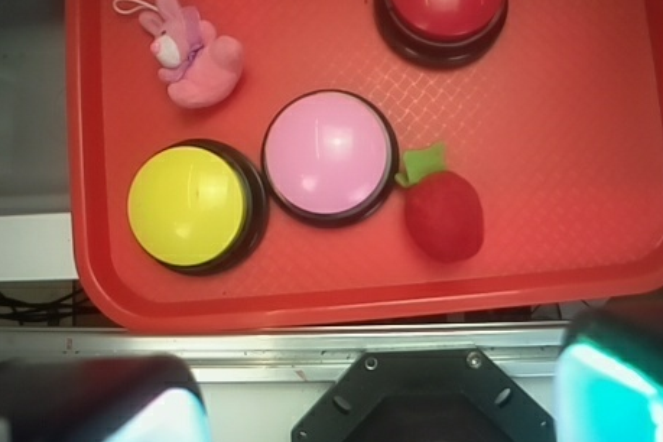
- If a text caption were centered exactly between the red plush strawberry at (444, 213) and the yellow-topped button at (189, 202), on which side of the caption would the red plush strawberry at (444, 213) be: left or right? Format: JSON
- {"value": "right"}
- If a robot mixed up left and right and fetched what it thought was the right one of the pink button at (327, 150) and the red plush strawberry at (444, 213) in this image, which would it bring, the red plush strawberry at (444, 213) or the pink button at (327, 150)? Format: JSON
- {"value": "the pink button"}
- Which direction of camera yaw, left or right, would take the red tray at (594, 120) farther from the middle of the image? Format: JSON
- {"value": "left"}
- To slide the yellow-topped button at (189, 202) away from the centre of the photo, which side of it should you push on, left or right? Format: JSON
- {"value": "right"}
